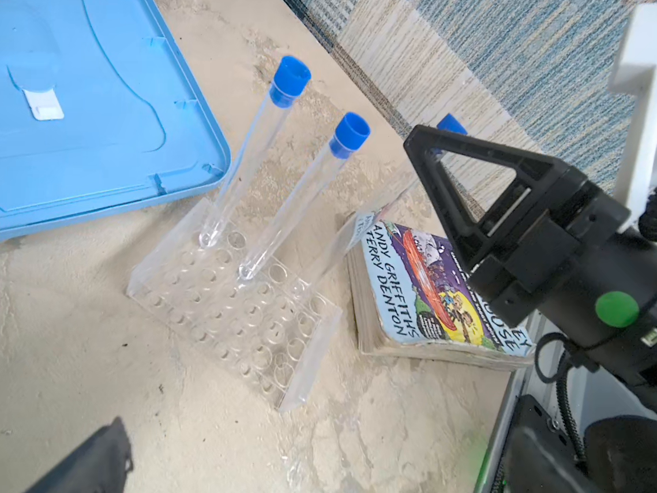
Estimate how far from the lens the point at column 368, row 481 is. Write numbers in words. twenty-nine centimetres
Looking at this photo, what's the depth of the point at column 369, row 282? Write numbers in words. thirty-four centimetres
What's the extra depth of the point at column 329, row 36 beyond the point at column 322, row 479? Write numbers in words. thirty-two centimetres
Need the camera-distance difference: the point at column 300, row 38 minus the point at column 545, row 10. Write numbers in words. nine centimetres
